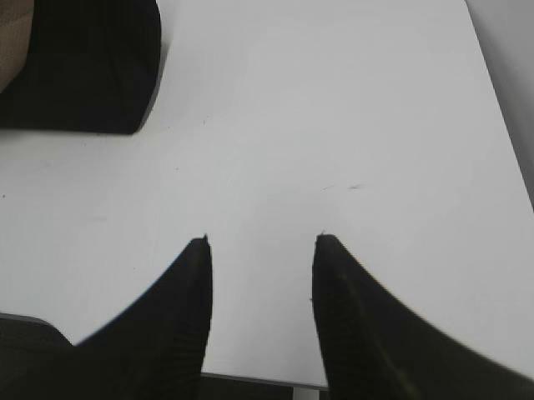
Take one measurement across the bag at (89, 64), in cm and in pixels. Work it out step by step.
Real size ≈ 11.6 cm
Edge pixels: (25, 62), (158, 68)
Apparent size = √((158 - 25)² + (68 - 62)²) = 133 px
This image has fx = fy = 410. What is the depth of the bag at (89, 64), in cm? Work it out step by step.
Depth = focal length · real size / apparent size = 410 · 11.6 / 133 = 35.8 cm
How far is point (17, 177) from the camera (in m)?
0.366
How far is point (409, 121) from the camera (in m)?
0.425
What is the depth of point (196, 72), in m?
0.450
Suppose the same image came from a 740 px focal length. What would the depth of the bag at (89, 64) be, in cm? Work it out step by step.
Depth = focal length · real size / apparent size = 740 · 11.6 / 133 = 64.5 cm
